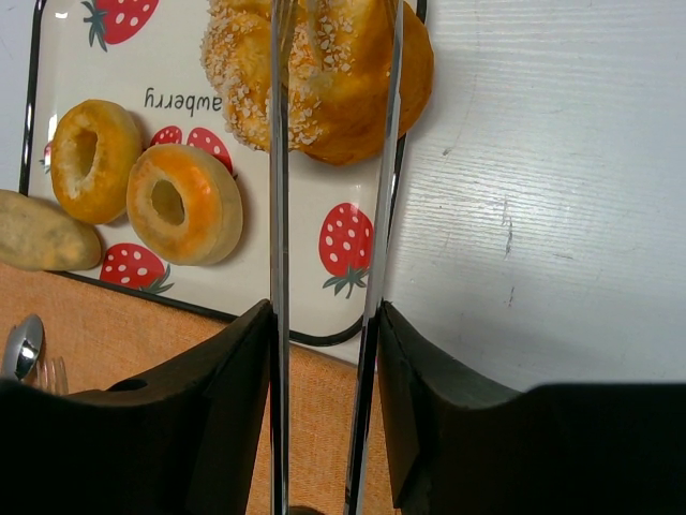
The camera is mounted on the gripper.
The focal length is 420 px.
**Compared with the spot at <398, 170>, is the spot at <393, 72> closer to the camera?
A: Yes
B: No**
A

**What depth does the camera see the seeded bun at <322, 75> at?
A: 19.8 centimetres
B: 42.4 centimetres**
A

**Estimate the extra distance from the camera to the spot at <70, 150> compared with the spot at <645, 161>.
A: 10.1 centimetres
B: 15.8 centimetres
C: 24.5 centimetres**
A

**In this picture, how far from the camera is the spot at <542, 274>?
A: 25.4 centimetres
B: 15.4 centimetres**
A

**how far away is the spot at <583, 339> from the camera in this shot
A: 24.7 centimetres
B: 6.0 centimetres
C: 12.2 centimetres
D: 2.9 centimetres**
A

